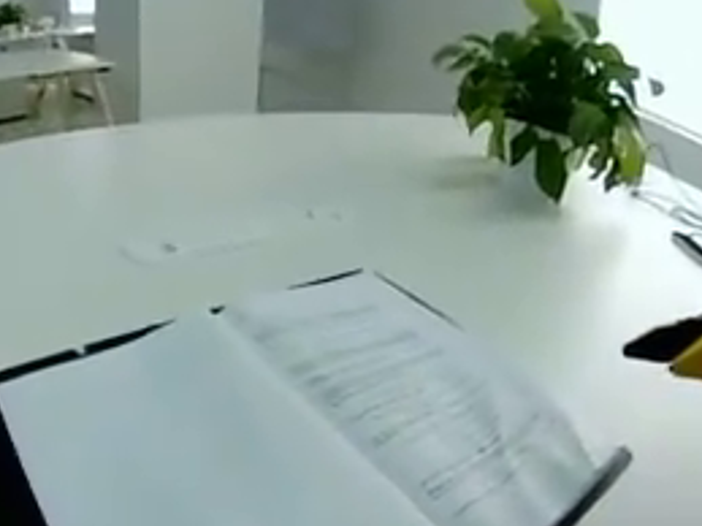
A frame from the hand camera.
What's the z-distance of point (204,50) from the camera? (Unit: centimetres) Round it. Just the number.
284
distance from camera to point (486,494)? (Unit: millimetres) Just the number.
325
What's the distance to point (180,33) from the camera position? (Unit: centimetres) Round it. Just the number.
270
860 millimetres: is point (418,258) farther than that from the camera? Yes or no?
no
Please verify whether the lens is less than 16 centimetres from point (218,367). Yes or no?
no
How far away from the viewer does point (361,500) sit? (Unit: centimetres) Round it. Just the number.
31
